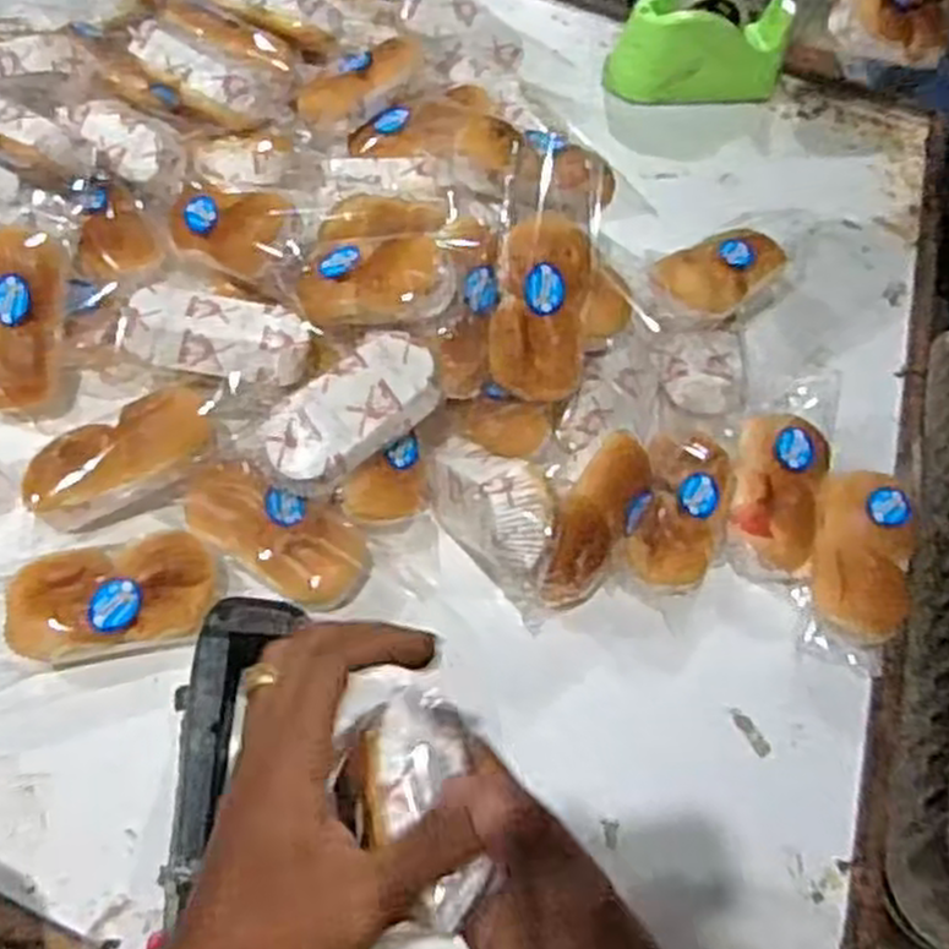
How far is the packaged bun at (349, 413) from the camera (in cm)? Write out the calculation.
Endpoints: (270, 475), (430, 351)
Actual size ≈ 14.9 cm
Apparent size = √((430 - 270)² + (475 - 351)²) = 202 px
Focal length ≈ 960 px
Distance from the camera = focal length · actual size / apparent size = 960 · 14.9 / 202 = 70.8 cm
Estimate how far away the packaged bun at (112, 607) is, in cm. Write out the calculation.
Endpoints: (3, 625), (220, 576)
Actual size ≈ 15.5 cm
Apparent size = √((220 - 3)² + (625 - 576)²) = 222 px
Distance from the camera = focal length · actual size / apparent size = 960 · 15.5 / 222 = 67.0 cm
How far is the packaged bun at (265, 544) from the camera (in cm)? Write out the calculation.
Endpoints: (193, 478), (363, 587)
Actual size ≈ 14.8 cm
Apparent size = √((363 - 193)² + (587 - 478)²) = 202 px
Distance from the camera = focal length · actual size / apparent size = 960 · 14.8 / 202 = 70.3 cm
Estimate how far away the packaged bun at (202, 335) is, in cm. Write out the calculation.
Endpoints: (119, 316), (311, 358)
Actual size ≈ 15.2 cm
Apparent size = √((311 - 119)² + (358 - 316)²) = 197 px
Distance from the camera = focal length · actual size / apparent size = 960 · 15.2 / 197 = 74.1 cm
